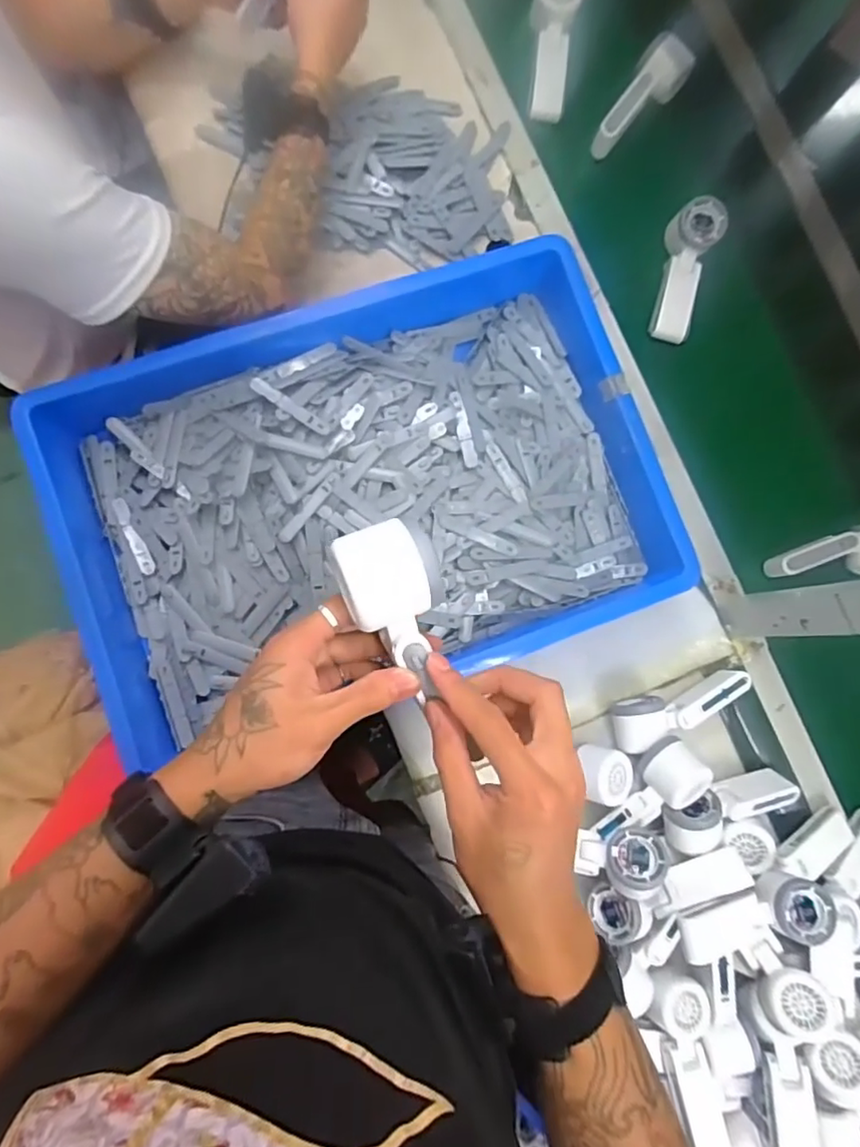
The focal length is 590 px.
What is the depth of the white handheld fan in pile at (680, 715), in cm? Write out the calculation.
Edges: (612, 730), (752, 685)
True size ≈ 17.1 cm
Size in the image = √((752 − 612)² + (730 − 685)²) = 147 px
Distance from the camera = focal length × true size ÷ size in the image = 590 × 17.1 ÷ 147 = 68.6 cm
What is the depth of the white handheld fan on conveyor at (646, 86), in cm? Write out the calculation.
Edges: (682, 41), (596, 160)
True size ≈ 19.3 cm
Size in the image = √((682 − 596)² + (160 − 41)²) = 147 px
Distance from the camera = focal length × true size ÷ size in the image = 590 × 19.3 ÷ 147 = 77.5 cm
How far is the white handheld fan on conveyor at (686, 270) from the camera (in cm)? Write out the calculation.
Edges: (709, 195), (656, 340)
True size ≈ 19.9 cm
Size in the image = √((709 − 656)² + (340 − 195)²) = 154 px
Distance from the camera = focal length × true size ÷ size in the image = 590 × 19.9 ÷ 154 = 76.2 cm
